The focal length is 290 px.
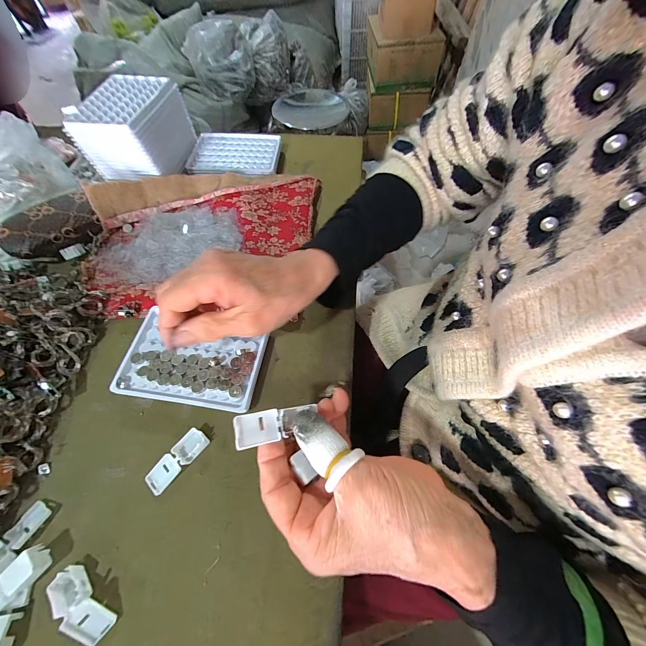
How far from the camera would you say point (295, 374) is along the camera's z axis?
28.6 cm

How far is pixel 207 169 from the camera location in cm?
42.1

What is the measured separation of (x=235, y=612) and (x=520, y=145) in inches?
14.90

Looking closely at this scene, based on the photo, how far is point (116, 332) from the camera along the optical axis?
0.314 meters

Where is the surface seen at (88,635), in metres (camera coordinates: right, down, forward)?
(-0.158, 0.211, 0.193)

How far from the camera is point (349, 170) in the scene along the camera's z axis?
0.462 meters

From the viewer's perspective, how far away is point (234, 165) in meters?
0.429

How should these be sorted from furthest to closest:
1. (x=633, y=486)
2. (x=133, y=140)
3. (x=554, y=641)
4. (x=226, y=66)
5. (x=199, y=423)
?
(x=226, y=66), (x=133, y=140), (x=199, y=423), (x=554, y=641), (x=633, y=486)

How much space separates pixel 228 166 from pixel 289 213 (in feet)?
0.459

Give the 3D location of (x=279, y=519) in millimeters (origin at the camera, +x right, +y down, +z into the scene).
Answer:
(-25, 113, 164)

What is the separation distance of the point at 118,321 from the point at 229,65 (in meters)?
1.387

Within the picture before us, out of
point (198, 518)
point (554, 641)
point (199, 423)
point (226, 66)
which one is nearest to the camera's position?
point (554, 641)

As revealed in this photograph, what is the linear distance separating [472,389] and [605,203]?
0.127 metres

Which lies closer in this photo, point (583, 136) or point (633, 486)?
point (633, 486)

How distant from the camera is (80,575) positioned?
20.9cm

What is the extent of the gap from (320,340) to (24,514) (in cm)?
28.4

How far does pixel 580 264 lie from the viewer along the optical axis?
0.136 m

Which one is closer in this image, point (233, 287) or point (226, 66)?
point (233, 287)

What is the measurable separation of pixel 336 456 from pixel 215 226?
321 millimetres

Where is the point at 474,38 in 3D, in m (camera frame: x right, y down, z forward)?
(0.554, -1.038, 1.045)

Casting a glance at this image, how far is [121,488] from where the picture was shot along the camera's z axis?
242 millimetres

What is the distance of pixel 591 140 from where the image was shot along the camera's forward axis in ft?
0.495

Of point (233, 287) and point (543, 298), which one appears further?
point (233, 287)
